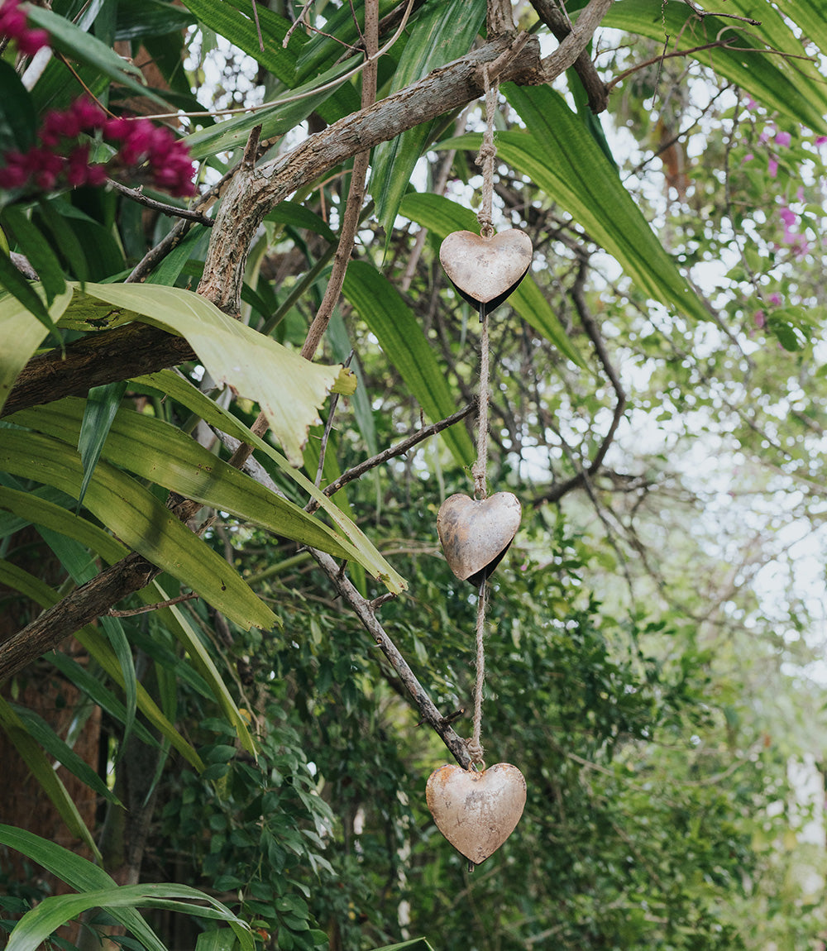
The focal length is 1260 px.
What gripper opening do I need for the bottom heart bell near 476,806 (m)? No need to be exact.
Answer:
0.07
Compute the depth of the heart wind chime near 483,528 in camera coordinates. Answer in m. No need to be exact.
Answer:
0.96
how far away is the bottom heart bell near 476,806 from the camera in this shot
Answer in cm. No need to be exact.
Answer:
94
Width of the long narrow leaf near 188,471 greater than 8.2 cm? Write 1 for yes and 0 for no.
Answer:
0
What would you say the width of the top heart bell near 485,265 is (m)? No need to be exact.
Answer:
0.07
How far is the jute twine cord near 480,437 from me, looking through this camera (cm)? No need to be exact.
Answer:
96
